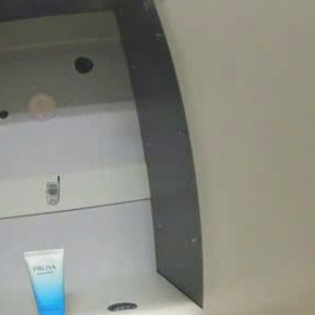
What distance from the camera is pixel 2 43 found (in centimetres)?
58.0

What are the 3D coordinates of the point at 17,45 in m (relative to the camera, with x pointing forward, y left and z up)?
(0.589, 0.246, 0.250)

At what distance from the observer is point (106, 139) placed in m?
0.626

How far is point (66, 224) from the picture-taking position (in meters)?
0.590

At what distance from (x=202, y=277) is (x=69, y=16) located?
574 millimetres

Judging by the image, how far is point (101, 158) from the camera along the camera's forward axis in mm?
620

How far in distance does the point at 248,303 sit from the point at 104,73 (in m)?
0.507

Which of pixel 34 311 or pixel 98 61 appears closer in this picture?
pixel 34 311

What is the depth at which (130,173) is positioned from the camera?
2.080ft

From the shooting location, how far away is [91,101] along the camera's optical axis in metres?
0.624

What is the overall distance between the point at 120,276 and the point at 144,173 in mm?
221

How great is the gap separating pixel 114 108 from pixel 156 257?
322 millimetres

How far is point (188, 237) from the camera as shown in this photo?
46.6 cm

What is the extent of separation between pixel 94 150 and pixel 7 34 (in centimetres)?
30.6

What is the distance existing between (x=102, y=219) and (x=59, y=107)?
0.243 metres

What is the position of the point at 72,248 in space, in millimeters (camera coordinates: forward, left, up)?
(589, 147, -186)

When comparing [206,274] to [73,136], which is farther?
[73,136]

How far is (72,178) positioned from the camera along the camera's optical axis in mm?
600

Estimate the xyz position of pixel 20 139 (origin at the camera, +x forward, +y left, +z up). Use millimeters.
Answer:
(577, 238, 39)

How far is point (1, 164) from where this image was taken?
0.563 metres

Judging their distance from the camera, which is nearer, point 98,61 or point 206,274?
point 206,274
